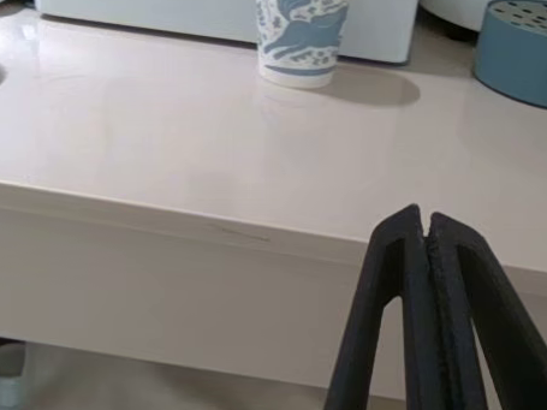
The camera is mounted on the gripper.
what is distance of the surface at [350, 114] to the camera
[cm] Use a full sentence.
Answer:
From the lens, the surface at [350, 114] is about 51.3 centimeters away.
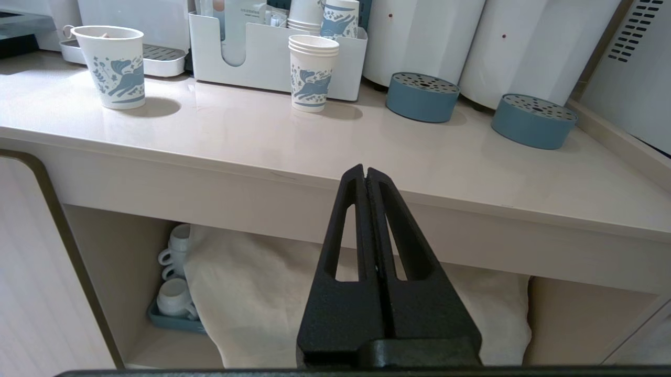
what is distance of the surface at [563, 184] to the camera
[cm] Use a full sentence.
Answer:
From the lens, the surface at [563, 184] is about 44.6 centimeters away.
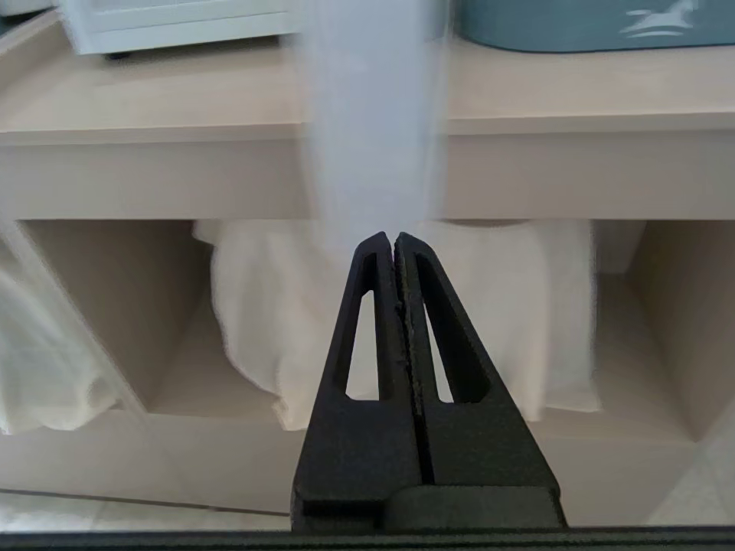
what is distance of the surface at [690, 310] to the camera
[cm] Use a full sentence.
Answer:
From the lens, the surface at [690, 310] is about 70.9 centimeters away.
